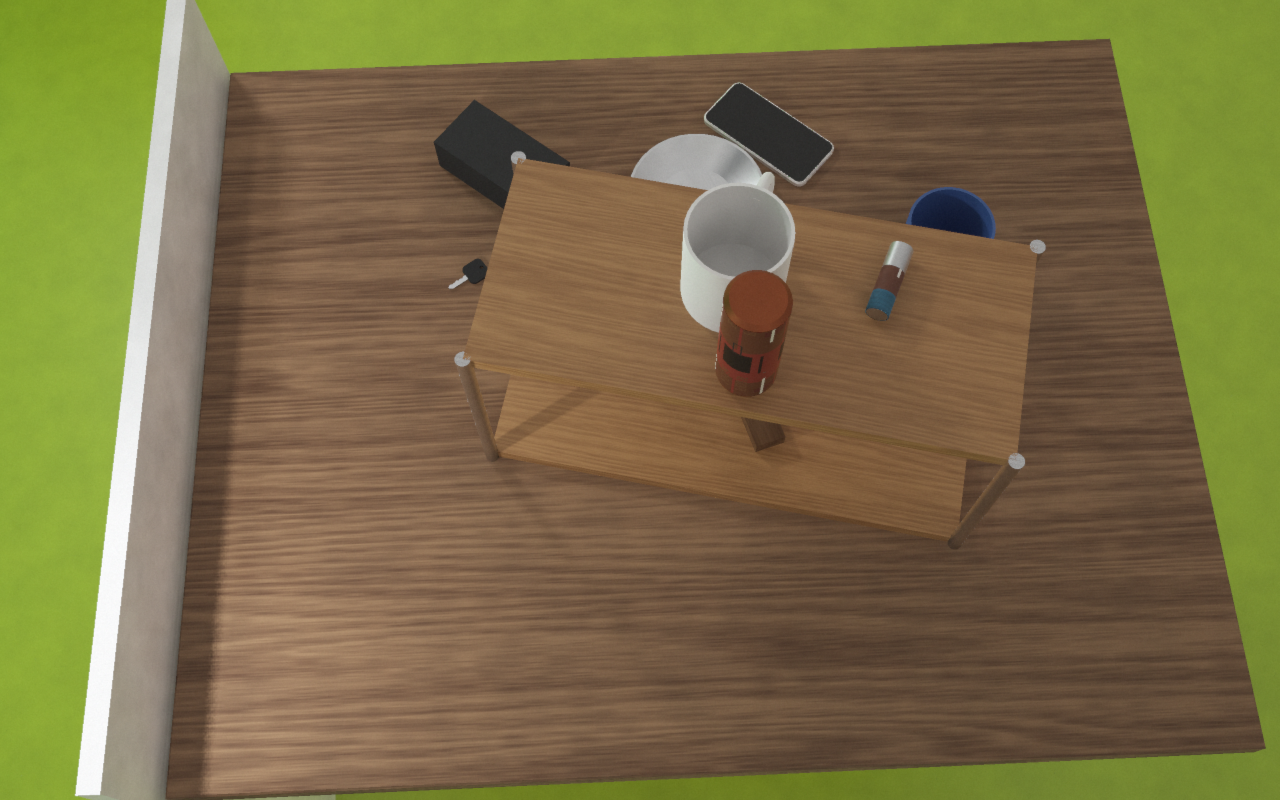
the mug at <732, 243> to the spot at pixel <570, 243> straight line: 0.14 m.
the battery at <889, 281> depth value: 1.13 m.
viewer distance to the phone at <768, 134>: 1.49 m.
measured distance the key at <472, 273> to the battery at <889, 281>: 0.49 m.
